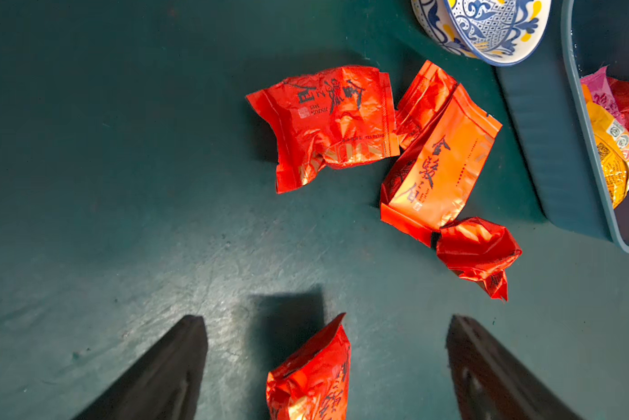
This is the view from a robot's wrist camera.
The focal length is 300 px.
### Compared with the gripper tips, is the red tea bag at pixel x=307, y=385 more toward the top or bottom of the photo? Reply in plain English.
The red tea bag at pixel x=307, y=385 is nearer the bottom of the photo than the gripper tips.

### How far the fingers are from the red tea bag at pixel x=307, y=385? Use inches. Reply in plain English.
The straight-line distance between the gripper tips and the red tea bag at pixel x=307, y=385 is 3.2 in.

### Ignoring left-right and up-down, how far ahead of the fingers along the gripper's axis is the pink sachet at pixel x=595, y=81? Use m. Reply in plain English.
Projected onto the approach axis, the distance from the fingertips to the pink sachet at pixel x=595, y=81 comes to 0.231 m.

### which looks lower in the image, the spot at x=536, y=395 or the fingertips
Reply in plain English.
The spot at x=536, y=395 is lower in the image.

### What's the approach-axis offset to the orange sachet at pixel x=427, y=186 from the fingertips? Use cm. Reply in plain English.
Projected onto the approach axis, the distance from the fingertips to the orange sachet at pixel x=427, y=186 comes to 11.3 cm.

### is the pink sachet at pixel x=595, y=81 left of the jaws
no

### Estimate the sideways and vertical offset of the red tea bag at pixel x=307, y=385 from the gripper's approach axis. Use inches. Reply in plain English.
The in-plane displacement from the gripper axis to the red tea bag at pixel x=307, y=385 amounts to 0.5 in to the left and 3.0 in down.

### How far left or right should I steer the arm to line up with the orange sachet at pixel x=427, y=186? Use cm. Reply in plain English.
The left/right displacement of the orange sachet at pixel x=427, y=186 relative to the tool tip is 6.5 cm to the right.

